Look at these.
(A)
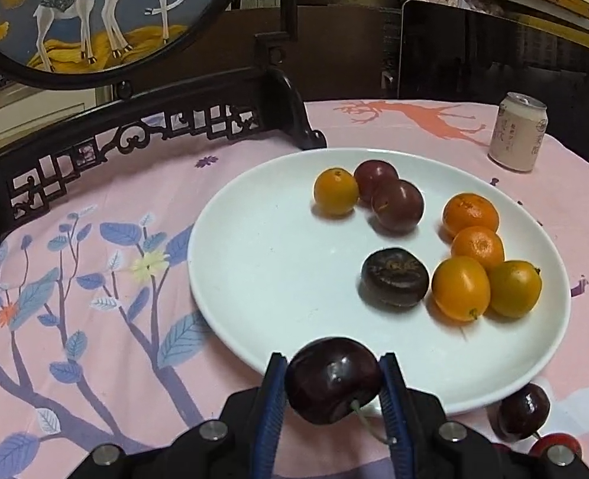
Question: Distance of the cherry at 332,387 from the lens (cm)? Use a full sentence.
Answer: Judging by eye, the cherry at 332,387 is 9.9 cm from the camera.

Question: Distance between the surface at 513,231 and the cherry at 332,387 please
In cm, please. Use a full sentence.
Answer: Between the surface at 513,231 and the cherry at 332,387, the distance is 23.2 cm.

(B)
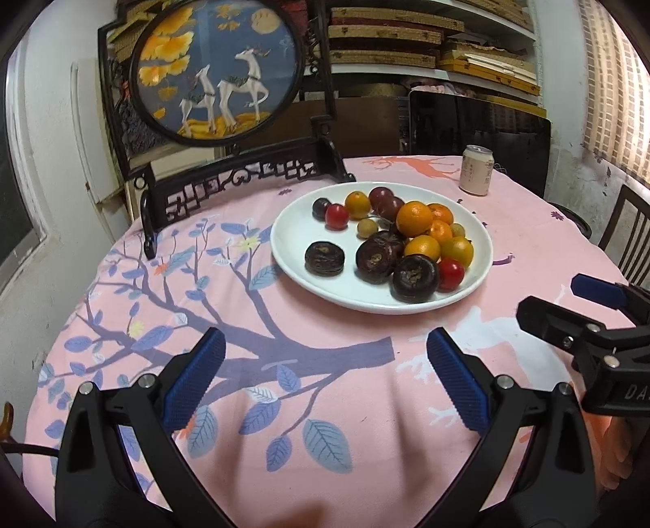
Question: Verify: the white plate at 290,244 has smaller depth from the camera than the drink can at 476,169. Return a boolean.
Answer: True

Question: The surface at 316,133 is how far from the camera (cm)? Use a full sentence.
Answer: Looking through the camera, the surface at 316,133 is about 43.9 cm away.

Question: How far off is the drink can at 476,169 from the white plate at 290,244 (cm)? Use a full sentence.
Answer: The 3D distance between the white plate at 290,244 and the drink can at 476,169 comes to 36.6 cm.

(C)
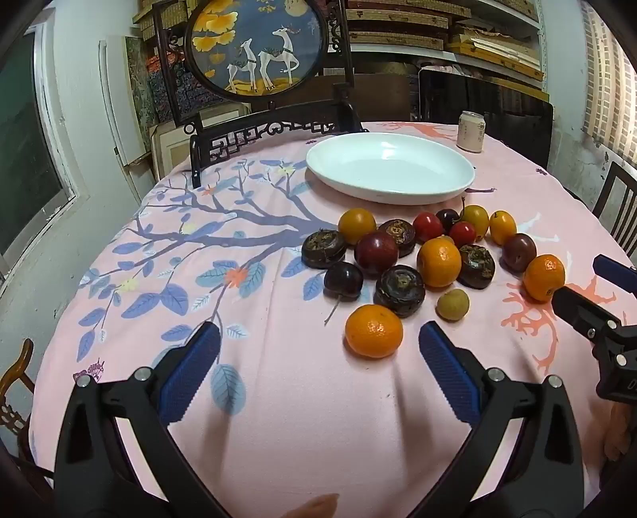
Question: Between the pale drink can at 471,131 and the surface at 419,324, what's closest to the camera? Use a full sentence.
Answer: For the pale drink can at 471,131 versus the surface at 419,324, closer to the camera is the surface at 419,324.

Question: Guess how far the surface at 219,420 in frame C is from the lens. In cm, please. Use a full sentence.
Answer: The surface at 219,420 in frame C appears at a camera distance of 12.4 cm.

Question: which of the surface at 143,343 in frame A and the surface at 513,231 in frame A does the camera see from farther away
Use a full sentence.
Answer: Ranking the surface at 143,343 in frame A and the surface at 513,231 in frame A by depth, the farther comes out as the surface at 513,231 in frame A.

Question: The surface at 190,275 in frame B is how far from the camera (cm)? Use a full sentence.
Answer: Along the camera's viewing axis, the surface at 190,275 in frame B is 28.1 cm out.

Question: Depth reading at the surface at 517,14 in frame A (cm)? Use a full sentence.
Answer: The surface at 517,14 in frame A sits 97.7 cm from the camera.

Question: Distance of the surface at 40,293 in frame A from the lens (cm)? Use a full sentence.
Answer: The camera sees the surface at 40,293 in frame A at a depth of 23.9 cm.

